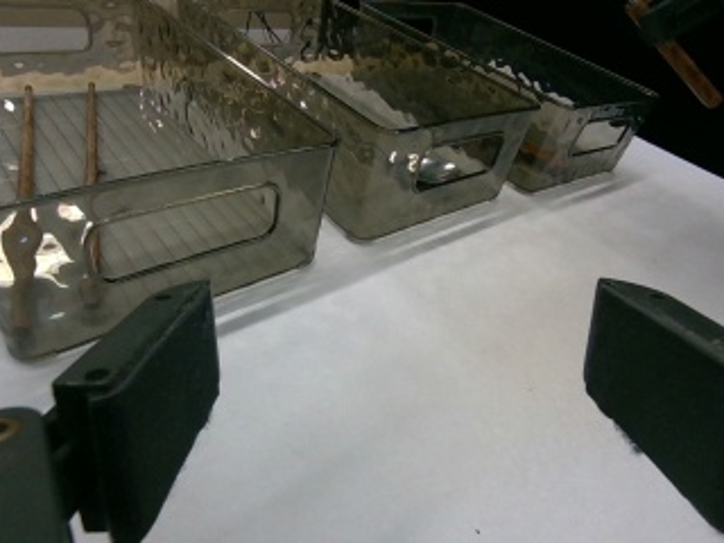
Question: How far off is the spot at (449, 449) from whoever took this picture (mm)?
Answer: ~207 millimetres

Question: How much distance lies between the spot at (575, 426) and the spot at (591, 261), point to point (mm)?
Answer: ~155 millimetres

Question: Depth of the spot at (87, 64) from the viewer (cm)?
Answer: ~37.6 centimetres

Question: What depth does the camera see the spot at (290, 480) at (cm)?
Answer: ~18.3 centimetres

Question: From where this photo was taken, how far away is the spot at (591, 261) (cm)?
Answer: ~34.7 centimetres

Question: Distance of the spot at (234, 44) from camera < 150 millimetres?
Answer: no

